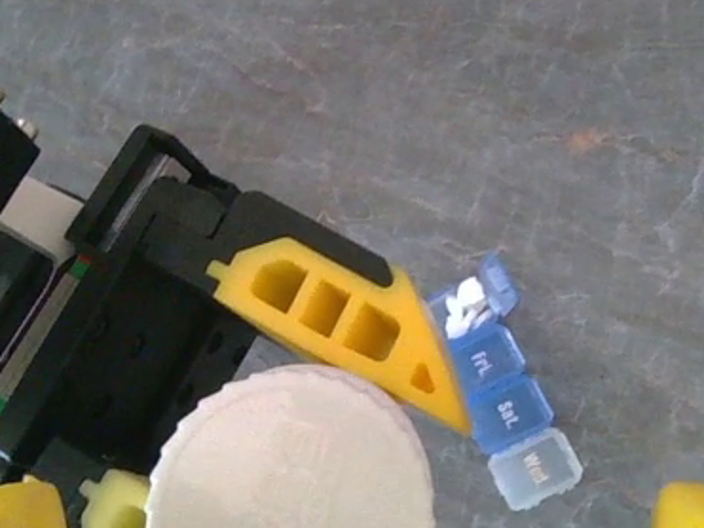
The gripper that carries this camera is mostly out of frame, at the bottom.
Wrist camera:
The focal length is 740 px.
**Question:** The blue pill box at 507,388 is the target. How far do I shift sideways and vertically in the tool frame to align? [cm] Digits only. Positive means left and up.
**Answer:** [-7.6, -15.7]

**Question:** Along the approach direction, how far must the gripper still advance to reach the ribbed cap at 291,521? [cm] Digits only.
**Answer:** 0.6

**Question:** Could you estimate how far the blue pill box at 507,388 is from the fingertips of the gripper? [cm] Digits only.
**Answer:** 29.0

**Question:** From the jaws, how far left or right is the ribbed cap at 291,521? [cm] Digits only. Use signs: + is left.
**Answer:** +0.9

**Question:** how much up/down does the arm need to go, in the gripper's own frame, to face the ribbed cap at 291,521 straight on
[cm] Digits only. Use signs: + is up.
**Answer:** -0.7

